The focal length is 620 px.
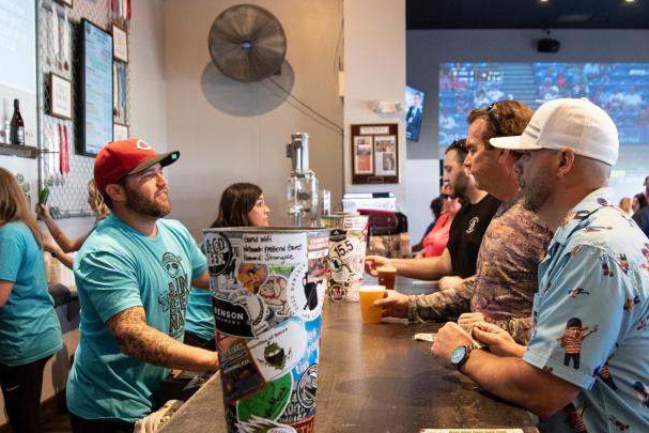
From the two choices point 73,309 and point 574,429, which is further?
point 73,309

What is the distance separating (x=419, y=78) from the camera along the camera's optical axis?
10.9 m

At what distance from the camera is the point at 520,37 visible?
10.7 meters

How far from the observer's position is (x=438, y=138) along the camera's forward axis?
10928 millimetres

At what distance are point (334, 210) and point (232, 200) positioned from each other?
268 cm

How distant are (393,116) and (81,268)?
4469 mm

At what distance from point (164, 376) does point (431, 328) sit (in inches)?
33.8

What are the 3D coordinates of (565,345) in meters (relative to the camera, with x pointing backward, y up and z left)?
(-1.06, -0.23, -0.42)

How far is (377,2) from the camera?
592 centimetres

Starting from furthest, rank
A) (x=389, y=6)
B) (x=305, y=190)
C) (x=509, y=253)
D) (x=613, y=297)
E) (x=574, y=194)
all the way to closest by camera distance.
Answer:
(x=389, y=6) → (x=305, y=190) → (x=509, y=253) → (x=574, y=194) → (x=613, y=297)

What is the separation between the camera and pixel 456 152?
365cm

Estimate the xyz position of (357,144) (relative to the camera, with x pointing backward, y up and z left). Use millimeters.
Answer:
(-5915, 675, -320)

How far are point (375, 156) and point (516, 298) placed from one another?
172 inches

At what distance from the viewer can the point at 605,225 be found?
116cm

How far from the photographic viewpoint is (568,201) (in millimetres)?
1391

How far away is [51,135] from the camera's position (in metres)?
4.48

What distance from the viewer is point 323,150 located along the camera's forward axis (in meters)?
6.58

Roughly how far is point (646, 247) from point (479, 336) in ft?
1.21

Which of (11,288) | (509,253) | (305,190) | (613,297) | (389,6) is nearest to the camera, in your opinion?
(613,297)

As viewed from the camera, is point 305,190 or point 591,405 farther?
point 305,190

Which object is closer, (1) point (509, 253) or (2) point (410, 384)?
(2) point (410, 384)

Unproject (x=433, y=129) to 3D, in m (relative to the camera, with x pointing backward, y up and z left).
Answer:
(-10.91, 1.52, -1.92)

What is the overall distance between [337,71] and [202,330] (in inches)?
166
